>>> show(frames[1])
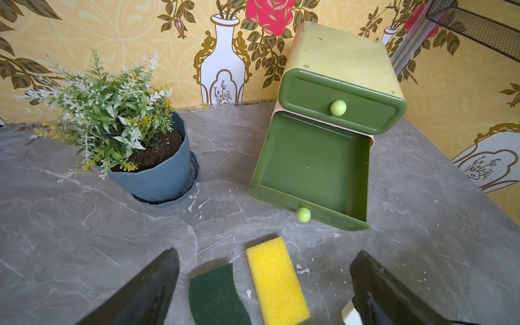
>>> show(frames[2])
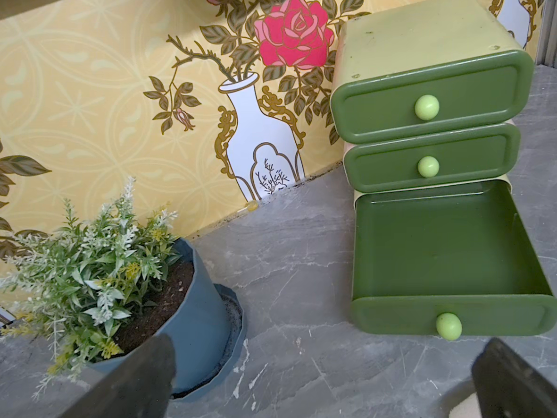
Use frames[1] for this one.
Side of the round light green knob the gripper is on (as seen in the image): left
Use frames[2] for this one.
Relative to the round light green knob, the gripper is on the left.
